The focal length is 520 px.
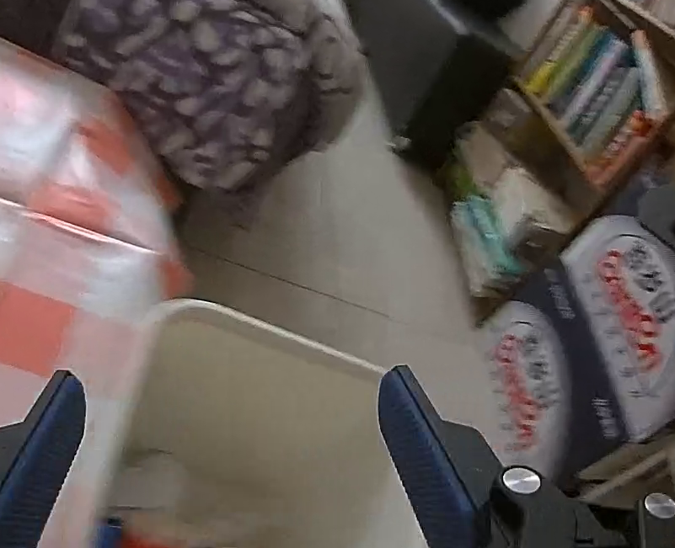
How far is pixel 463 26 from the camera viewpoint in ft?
3.662

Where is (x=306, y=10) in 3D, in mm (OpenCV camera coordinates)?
(-27, -319, 576)

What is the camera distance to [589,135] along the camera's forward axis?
910 millimetres

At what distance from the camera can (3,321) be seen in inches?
10.21

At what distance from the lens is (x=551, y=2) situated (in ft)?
4.732

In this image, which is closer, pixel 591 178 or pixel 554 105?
pixel 591 178

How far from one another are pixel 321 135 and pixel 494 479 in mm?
636

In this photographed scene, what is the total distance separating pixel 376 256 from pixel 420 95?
478 millimetres

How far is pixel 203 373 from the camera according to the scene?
0.385 metres

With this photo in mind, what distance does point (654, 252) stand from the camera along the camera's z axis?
2.204ft

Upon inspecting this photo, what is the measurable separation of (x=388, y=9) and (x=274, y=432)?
1530mm

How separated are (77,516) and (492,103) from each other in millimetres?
1208

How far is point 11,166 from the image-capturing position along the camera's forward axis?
33.2 cm

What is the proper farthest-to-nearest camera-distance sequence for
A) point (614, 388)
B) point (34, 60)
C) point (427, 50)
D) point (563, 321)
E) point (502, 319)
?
point (427, 50) > point (502, 319) > point (563, 321) > point (614, 388) > point (34, 60)

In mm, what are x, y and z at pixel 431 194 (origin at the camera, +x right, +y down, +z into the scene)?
(241, -197, 1284)

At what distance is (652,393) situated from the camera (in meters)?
0.611

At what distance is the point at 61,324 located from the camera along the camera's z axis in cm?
28.2

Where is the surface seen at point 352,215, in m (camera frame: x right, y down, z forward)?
(0.031, -0.117, 1.040)

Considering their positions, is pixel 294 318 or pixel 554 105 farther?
pixel 554 105

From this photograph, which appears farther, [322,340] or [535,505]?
[322,340]

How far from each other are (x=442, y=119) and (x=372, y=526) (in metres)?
1.057

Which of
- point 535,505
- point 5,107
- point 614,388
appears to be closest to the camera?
point 535,505

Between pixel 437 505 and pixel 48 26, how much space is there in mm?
575
